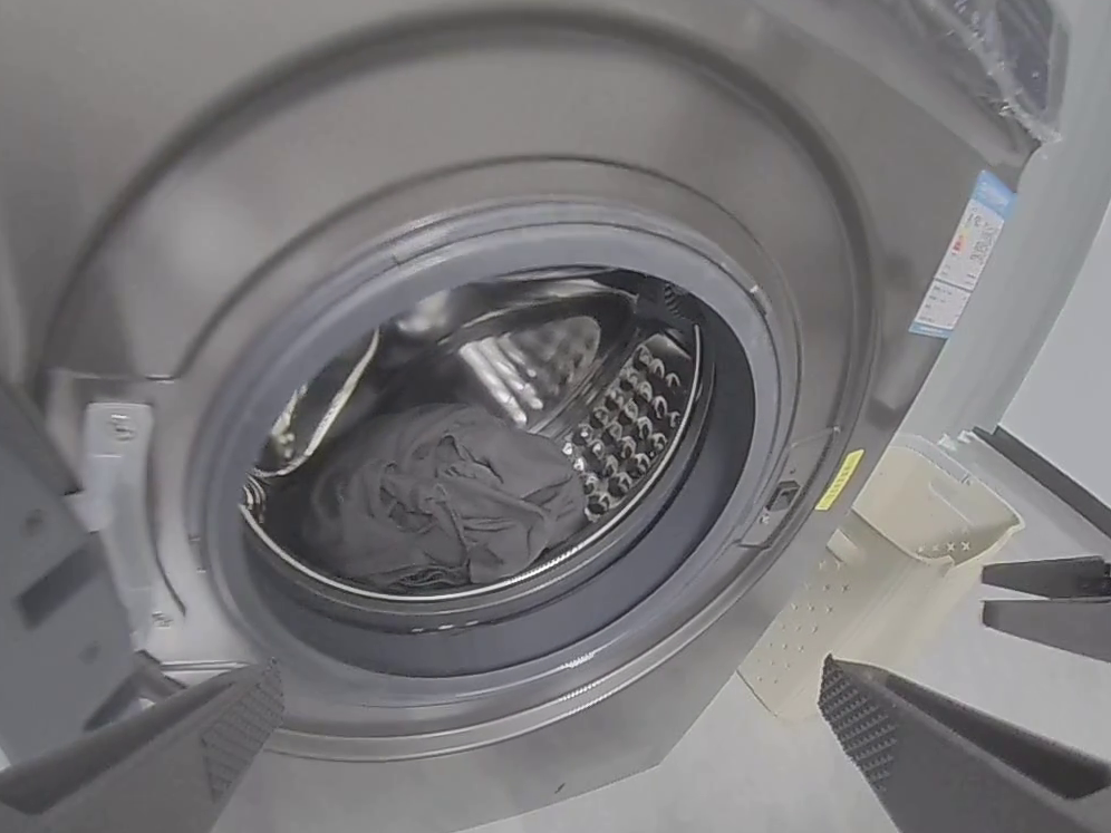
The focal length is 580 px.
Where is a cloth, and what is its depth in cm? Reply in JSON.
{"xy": [440, 496], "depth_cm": 44.2}
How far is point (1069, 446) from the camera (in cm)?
174.6
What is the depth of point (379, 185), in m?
0.173
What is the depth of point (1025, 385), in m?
1.904
